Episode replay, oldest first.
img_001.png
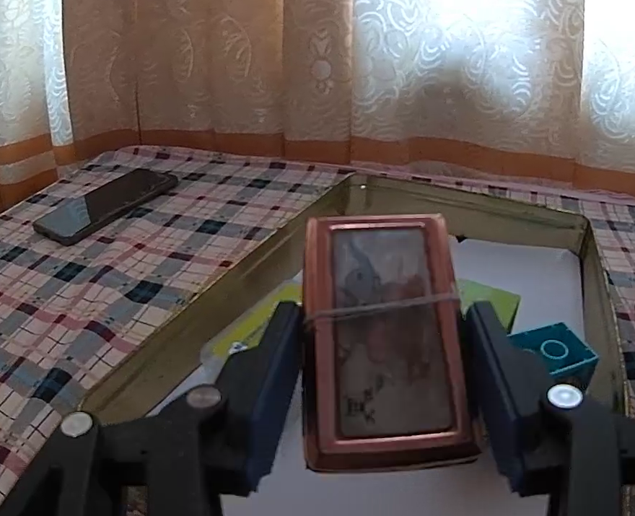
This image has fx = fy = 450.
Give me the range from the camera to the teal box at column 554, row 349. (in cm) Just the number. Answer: 18.0
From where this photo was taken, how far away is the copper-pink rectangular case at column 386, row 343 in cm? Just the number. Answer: 10.9
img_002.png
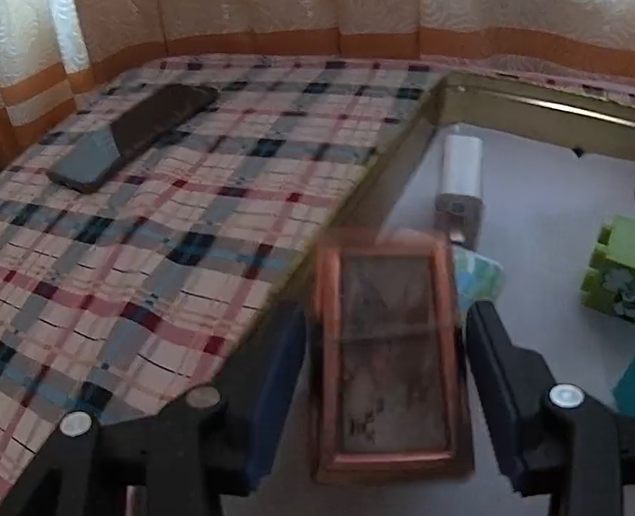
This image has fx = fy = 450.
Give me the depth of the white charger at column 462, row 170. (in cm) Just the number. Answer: 18.7
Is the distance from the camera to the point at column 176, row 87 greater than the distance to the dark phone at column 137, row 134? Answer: yes
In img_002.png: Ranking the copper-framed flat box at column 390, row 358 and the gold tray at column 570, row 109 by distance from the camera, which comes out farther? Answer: gold tray
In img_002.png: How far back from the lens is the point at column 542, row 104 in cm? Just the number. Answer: 23.9
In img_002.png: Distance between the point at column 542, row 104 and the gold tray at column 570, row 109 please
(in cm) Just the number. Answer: 1.9
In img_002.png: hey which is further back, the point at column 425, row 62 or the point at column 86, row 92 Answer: point at column 86, row 92
